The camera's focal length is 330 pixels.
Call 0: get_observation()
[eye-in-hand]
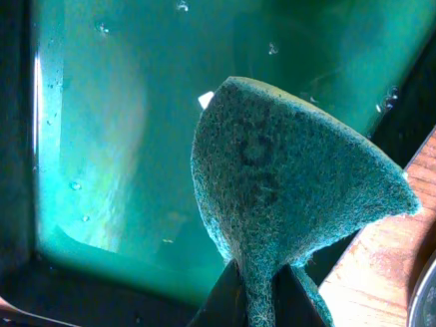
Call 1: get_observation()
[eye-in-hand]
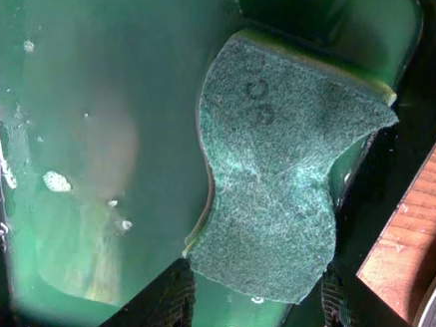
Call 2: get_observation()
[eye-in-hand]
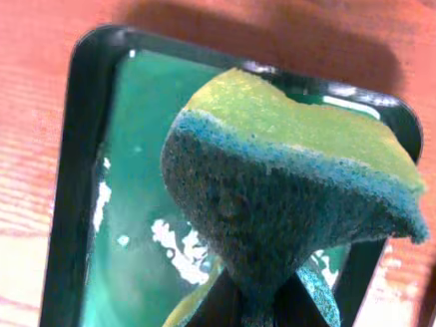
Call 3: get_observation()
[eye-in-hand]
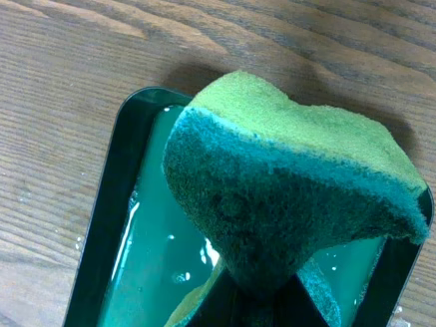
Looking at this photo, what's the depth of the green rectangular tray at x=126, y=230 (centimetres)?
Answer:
The depth is 24.6 cm.
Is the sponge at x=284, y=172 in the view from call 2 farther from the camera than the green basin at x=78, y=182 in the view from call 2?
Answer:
No
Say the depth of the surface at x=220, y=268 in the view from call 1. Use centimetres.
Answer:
The depth is 16.0 cm.
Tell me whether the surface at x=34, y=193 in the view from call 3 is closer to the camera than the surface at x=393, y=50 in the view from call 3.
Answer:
No
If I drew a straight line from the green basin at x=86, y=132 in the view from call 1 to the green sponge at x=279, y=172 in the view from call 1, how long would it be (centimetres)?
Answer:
Best guess: 9.7 cm.
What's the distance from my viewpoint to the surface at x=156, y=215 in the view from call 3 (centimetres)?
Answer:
About 24.1 cm.
